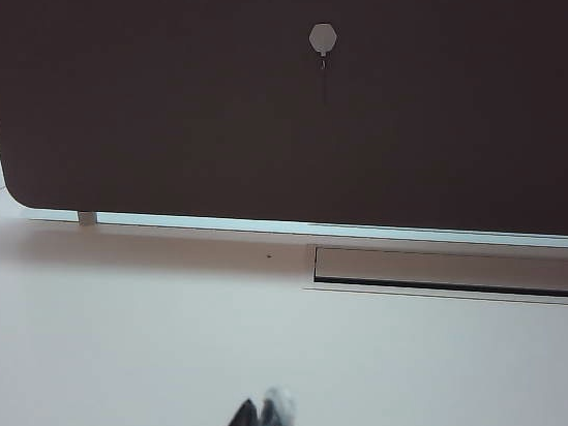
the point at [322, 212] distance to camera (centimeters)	62
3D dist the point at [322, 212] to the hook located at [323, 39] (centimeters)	21
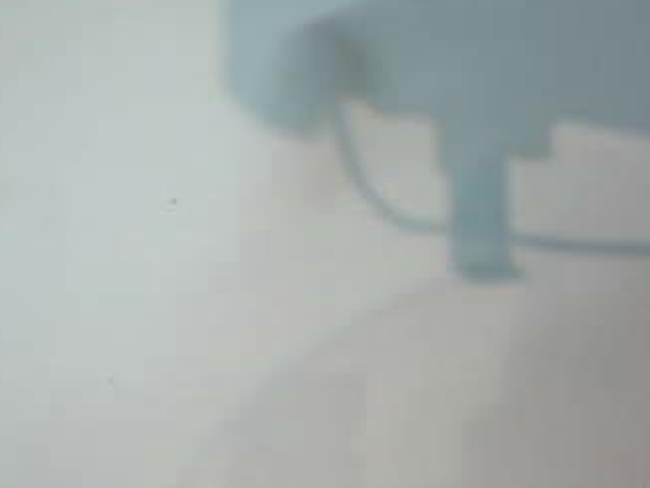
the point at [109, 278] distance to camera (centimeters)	26
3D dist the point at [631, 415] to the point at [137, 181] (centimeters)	17
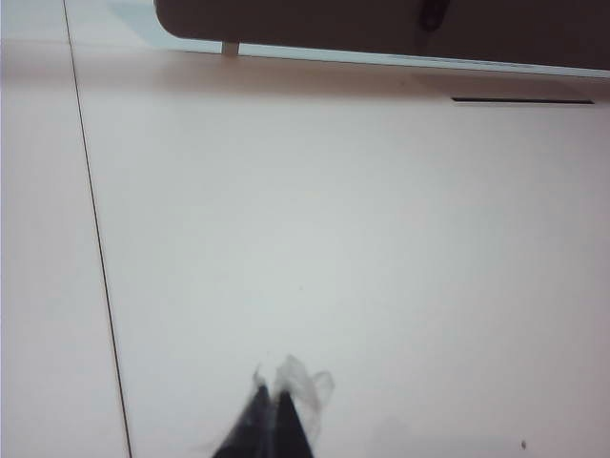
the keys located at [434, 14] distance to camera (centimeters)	70
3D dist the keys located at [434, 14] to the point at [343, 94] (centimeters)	24
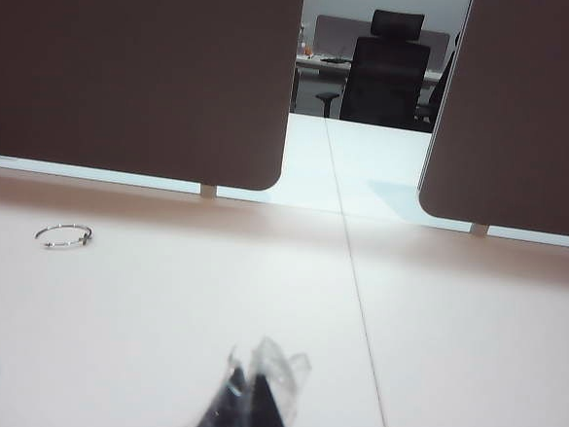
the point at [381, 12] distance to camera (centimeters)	272
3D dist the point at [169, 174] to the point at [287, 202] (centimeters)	18
